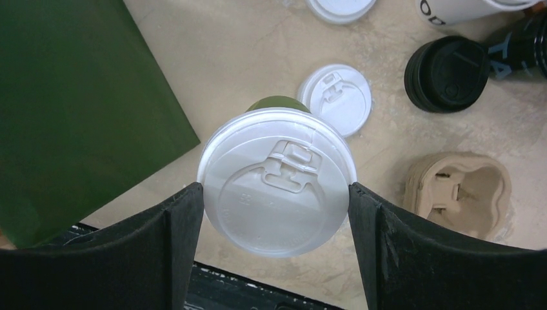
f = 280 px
distance camera to pixel x=198, y=174 - 0.149 m
pixel x=308, y=113 distance to camera - 0.142 m
closest between pixel x=184, y=214 and pixel x=413, y=88 - pixel x=184, y=214
depth to pixel x=469, y=220 - 0.337 m
pixel x=199, y=72 distance from viewpoint - 0.340 m
viewer distance to pixel x=477, y=267 - 0.052 m
